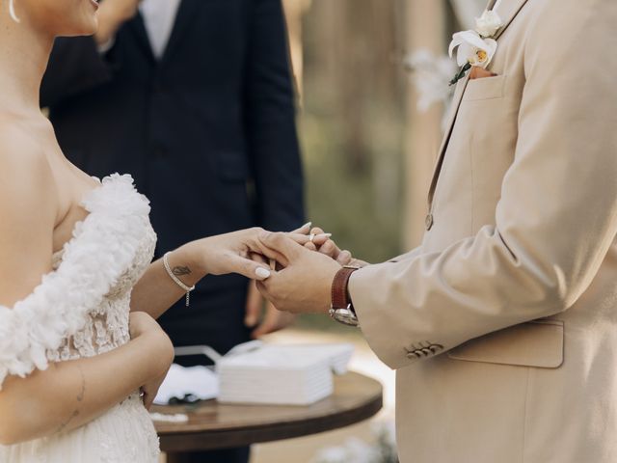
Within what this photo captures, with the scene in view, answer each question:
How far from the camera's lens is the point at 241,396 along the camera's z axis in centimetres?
265

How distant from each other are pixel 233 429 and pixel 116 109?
54.6 inches

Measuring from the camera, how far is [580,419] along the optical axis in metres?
1.77

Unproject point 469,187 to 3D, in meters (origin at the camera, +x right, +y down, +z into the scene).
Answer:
(0.31, -0.08, 1.86)

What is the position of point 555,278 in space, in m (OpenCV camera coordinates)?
(0.43, 0.08, 1.70)

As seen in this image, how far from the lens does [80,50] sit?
3.20 meters

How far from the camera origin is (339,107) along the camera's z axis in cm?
1608

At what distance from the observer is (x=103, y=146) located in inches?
131

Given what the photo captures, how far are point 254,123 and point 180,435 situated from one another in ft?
4.89

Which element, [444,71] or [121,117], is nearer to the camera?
[121,117]

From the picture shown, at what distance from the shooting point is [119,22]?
327cm

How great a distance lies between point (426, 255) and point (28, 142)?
0.75 metres

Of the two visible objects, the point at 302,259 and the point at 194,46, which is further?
the point at 194,46

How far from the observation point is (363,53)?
15.6 meters

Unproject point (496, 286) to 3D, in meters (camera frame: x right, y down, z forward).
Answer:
(0.33, 0.10, 1.73)

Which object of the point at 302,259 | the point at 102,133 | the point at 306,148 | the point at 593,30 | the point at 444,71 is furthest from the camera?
the point at 306,148

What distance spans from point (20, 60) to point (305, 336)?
930 centimetres

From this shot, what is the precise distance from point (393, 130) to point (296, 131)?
12.4 metres

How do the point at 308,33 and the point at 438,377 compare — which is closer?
the point at 438,377

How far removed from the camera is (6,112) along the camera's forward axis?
5.86 feet

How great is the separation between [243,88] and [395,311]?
1898 millimetres

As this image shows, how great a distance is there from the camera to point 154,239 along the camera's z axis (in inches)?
78.1

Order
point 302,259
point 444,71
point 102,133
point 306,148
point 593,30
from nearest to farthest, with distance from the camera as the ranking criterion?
point 593,30 → point 302,259 → point 102,133 → point 444,71 → point 306,148
